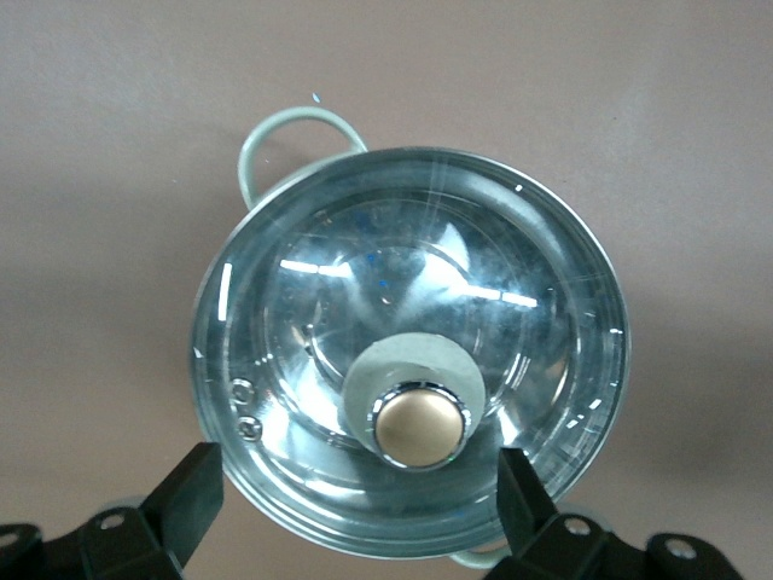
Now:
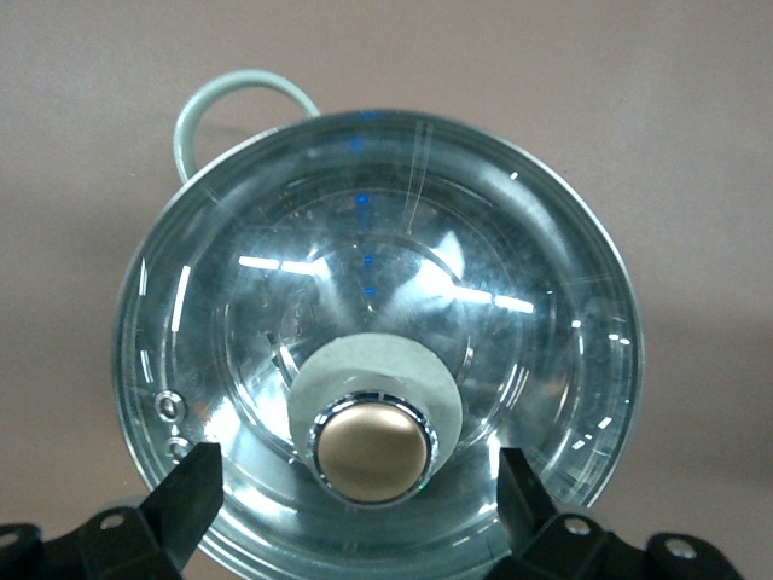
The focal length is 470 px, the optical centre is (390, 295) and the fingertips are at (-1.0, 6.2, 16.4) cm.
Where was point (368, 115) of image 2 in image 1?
[397, 151]
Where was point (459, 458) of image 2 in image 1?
[475, 433]
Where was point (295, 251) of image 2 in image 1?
[328, 255]
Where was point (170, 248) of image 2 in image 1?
[236, 261]
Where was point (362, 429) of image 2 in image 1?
[412, 410]
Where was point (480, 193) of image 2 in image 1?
[488, 207]
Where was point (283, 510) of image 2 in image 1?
[325, 478]
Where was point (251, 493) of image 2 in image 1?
[300, 466]
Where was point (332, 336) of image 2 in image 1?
[365, 330]
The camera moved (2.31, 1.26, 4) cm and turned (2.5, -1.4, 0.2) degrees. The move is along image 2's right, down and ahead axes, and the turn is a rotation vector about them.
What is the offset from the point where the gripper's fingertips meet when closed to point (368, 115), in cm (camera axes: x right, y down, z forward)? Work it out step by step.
Same point in image 1: (397, 151)
Lens distortion: small
Corrected for the turn = (397, 151) rotated by (-2.5, 1.4, -0.2) degrees = (408, 173)
Shift in y = 173 - 115 = 58 px
Pixels from centre = 173 - 295 = -122 px
Depth = (focal length * move down - pixels from centre * move ahead) / shift = (470 * 1.26 - (-122) * 4) / 58 = (592.2 - (-488)) / 58 = 1080.2 / 58 = 18.6 cm
Right of the camera = (x - centre x) * depth / focal length = (368 - 390) * 18.6 / 470 = -0.9 cm
Down from the camera = (y - centre y) * depth / focal length = (115 - 295) * 18.6 / 470 = -7.1 cm
From the fingertips = (right, down, depth) - fingertips = (-0.9, -7.1, 18.6) - (-1.0, 6.2, 16.4) = (0.1, -13.3, 2.2) cm
Between the fingers? no
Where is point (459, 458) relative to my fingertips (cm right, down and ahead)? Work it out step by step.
Same point in image 1: (475, 433)
Lens distortion: small
Corrected for the turn = (475, 433) rotated by (-2.5, 1.4, -0.2) degrees = (489, 456)
Shift in x = 489 - 459 = 30 px
Pixels from centre = 489 - 390 = 99 px
Depth = (focal length * move right - pixels from centre * move ahead) / shift = (470 * 2.31 - 99 * 4) / 30 = (1085.7 - 396) / 30 = 689.7 / 30 = 23.0 cm
Right of the camera = (x - centre x) * depth / focal length = (459 - 390) * 23.0 / 470 = 3.4 cm
Down from the camera = (y - centre y) * depth / focal length = (458 - 295) * 23.0 / 470 = 8.0 cm
From the fingertips = (right, down, depth) - fingertips = (3.4, 8.0, 23.0) - (-1.0, 6.2, 16.4) = (4.4, 1.8, 6.6) cm
Between the fingers? no
